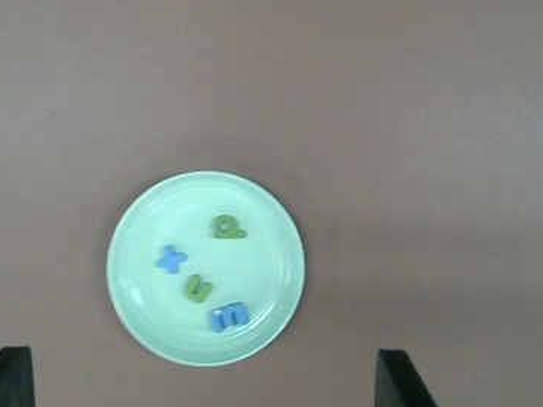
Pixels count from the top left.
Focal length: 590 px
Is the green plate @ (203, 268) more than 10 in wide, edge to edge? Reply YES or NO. NO
